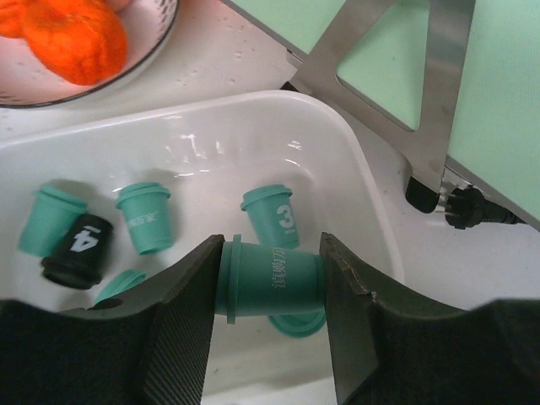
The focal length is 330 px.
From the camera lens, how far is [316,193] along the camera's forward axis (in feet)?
0.816

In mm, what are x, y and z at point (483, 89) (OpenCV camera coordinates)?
(115, -63, 179)

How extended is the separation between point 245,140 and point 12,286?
18.9cm

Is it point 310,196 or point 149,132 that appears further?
point 310,196

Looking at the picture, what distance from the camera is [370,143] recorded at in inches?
10.38

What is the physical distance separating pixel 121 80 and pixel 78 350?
242 millimetres

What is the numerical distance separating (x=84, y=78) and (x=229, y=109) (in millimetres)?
140

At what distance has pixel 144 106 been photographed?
0.918ft

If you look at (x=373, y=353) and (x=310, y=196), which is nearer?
(x=373, y=353)

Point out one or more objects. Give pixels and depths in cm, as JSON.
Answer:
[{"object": "metal stand", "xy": [434, 93], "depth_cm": 17.7}]

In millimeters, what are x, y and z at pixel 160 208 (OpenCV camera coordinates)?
(-73, 3, 217)

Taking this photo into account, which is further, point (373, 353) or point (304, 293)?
point (304, 293)

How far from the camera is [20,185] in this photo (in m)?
0.215

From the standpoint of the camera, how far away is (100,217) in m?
0.220

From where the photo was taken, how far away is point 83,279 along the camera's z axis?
0.203 meters

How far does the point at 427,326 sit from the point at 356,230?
0.556ft

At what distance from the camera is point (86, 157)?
0.217 m

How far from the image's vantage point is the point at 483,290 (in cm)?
22.3
